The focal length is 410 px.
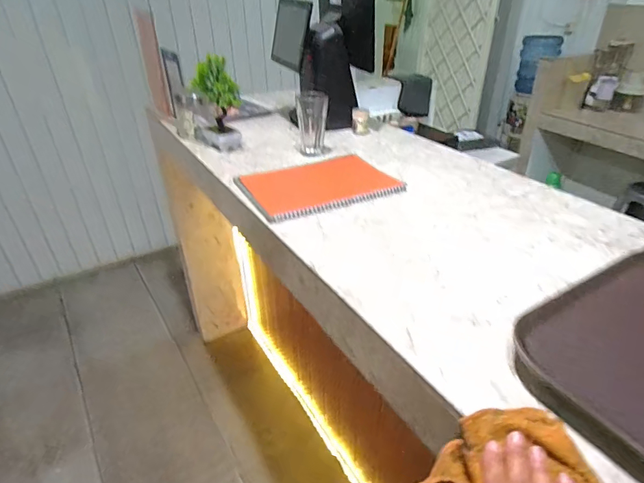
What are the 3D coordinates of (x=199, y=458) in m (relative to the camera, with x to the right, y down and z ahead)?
(-0.484, 0.865, 1.661)

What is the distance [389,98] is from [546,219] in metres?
1.504

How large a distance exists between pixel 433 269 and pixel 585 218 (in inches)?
15.18

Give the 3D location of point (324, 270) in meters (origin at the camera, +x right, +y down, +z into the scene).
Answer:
(0.006, 0.045, 0.640)

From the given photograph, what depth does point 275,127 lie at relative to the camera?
137.0cm

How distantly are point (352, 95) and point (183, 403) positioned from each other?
1514mm

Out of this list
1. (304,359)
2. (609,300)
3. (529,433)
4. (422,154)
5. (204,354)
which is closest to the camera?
(529,433)

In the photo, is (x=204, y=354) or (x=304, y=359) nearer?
(x=304, y=359)

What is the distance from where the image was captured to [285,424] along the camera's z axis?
5.869ft

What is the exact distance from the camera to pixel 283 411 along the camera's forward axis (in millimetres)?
1858

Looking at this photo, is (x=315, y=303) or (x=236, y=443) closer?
(x=315, y=303)

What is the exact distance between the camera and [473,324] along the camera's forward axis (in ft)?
1.728

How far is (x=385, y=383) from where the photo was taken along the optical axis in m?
0.533

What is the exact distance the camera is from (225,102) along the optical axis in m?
1.104

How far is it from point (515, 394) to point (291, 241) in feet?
1.415

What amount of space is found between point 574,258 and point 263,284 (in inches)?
59.56

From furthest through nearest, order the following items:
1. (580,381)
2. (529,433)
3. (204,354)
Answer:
1. (204,354)
2. (580,381)
3. (529,433)

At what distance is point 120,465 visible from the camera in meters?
1.671

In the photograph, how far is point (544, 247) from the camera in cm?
70.3

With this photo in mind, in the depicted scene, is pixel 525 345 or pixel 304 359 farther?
pixel 304 359

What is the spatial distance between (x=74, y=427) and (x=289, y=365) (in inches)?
38.07

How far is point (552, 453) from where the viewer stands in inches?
13.96

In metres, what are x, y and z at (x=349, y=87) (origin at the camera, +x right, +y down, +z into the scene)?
(0.089, -0.479, 1.274)
